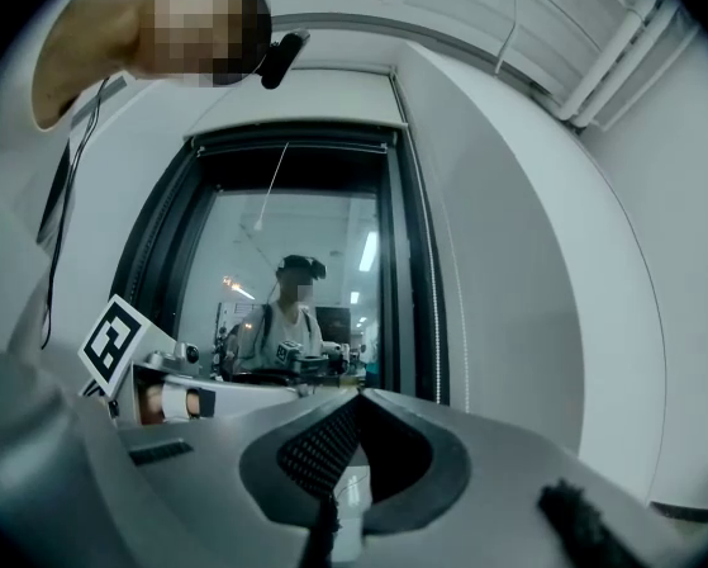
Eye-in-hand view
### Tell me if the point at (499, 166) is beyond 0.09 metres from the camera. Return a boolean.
true

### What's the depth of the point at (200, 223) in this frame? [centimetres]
about 55.2 centimetres

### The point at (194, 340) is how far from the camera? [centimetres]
about 47.2 centimetres

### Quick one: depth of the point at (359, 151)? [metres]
about 0.507 metres

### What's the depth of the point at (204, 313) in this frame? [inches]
about 19.6 inches

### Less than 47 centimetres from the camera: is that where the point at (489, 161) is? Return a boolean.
true

